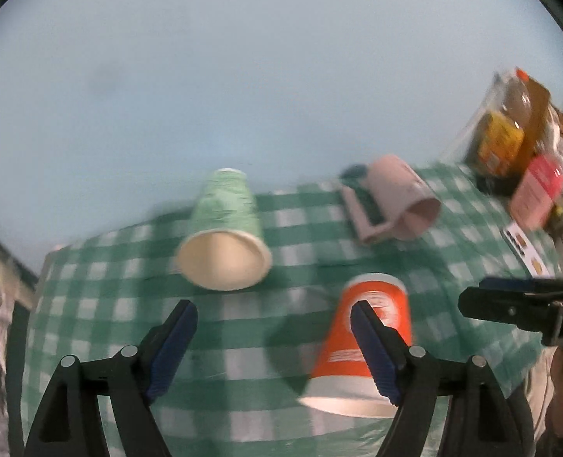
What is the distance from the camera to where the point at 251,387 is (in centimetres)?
17.8

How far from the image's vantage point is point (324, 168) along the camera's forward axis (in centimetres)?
35.2

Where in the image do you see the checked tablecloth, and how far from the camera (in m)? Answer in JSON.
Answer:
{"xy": [92, 287], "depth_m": 0.244}

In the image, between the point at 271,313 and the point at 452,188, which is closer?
the point at 271,313

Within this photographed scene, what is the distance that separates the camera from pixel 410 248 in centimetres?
27.2

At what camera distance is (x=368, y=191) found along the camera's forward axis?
1.107 feet

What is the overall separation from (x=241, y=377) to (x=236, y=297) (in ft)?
0.277

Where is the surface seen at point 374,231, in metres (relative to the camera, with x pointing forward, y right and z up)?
(0.264, 0.108, -0.002)

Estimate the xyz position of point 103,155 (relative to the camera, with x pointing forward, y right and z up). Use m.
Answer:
(0.237, -0.230, 0.098)

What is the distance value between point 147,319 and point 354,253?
0.819 ft

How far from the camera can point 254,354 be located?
20.0cm

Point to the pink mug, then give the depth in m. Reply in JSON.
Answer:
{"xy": [395, 206], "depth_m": 0.250}

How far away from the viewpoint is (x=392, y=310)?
157mm

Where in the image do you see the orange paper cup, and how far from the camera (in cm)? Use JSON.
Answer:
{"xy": [341, 341], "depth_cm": 15.1}

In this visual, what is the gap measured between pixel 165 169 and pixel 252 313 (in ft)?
0.705

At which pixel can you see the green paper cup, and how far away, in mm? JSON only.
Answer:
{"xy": [228, 229], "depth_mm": 192}

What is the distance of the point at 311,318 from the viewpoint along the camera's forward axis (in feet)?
0.728

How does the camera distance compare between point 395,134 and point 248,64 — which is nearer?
point 248,64

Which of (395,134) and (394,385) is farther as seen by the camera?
(395,134)

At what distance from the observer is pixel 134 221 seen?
0.329 meters

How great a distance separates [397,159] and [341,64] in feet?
0.470
